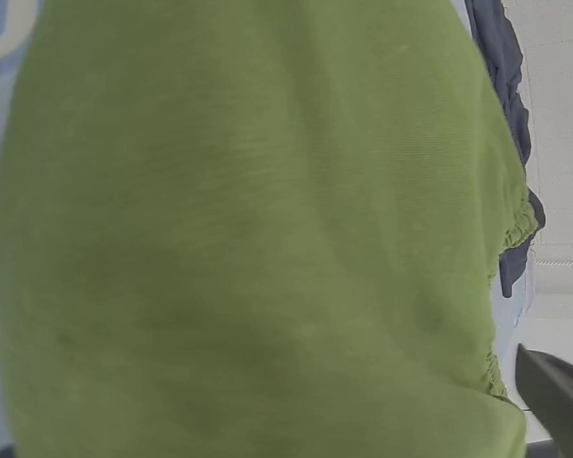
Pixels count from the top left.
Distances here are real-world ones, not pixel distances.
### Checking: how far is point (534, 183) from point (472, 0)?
51.0 cm.

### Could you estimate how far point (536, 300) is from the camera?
64.1 cm.

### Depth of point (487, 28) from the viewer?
33.7 cm.

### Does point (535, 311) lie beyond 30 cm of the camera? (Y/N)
Y.

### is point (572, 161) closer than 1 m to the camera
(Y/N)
Y.

